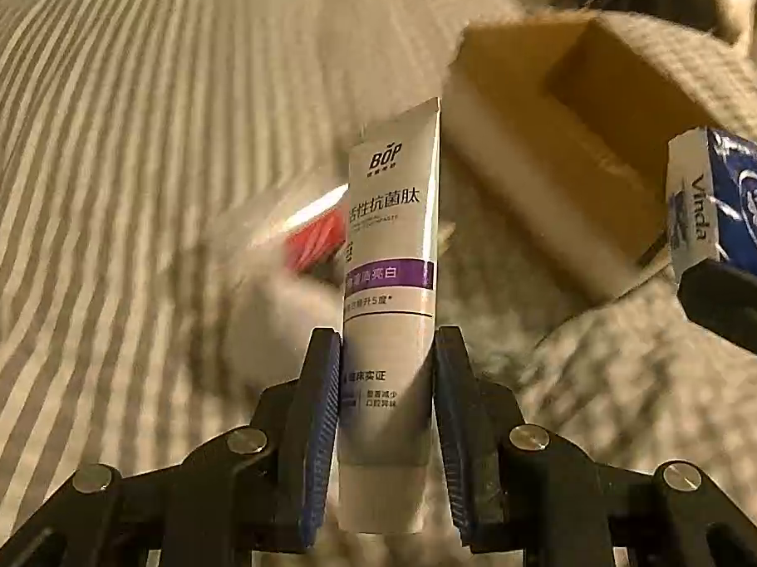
Tell me the width of the white toothpaste tube at [395, 164] in the real world. Report lengths in centimetres. A rough figure will do. Reply in plain English.
2cm or so.
